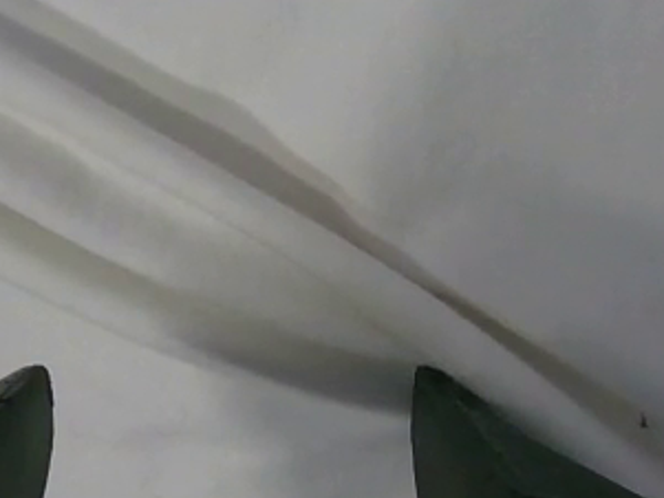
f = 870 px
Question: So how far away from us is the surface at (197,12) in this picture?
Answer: Somewhere near 14.6 centimeters.

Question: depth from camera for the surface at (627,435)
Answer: The depth is 13.2 centimeters.

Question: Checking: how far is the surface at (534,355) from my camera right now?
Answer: The depth is 13.6 centimeters.

